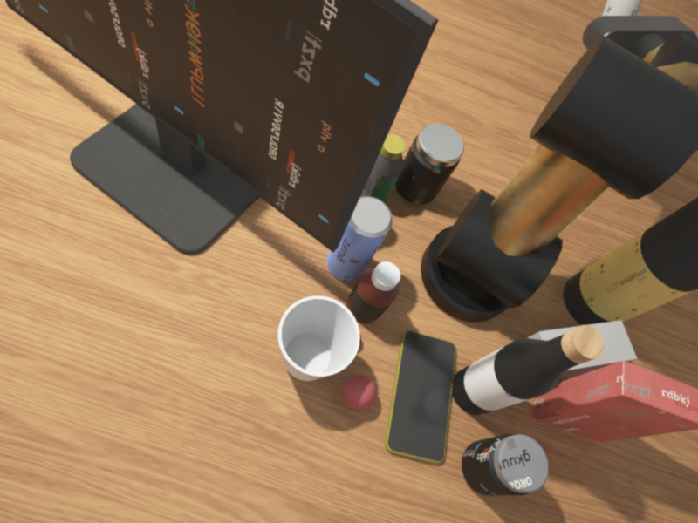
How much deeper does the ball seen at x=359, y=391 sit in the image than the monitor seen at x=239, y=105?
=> 0.100 m
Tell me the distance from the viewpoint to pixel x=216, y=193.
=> 0.665 m
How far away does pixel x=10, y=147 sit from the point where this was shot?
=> 0.641 m
